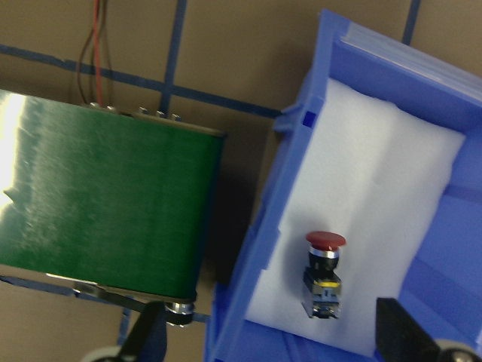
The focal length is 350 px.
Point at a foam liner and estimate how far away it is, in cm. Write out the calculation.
Position in the image: (373, 176)
Endpoints: (314, 340), (397, 107)
Apparent size = √((397 - 314)² + (340 - 107)²) = 247 px
True size ≈ 25.8 cm
Distance from the camera = focal length × true size / apparent size = 350 × 25.8 / 247 = 36.6 cm
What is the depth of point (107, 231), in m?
0.31
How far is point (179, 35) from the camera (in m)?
0.36
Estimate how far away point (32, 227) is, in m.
0.31
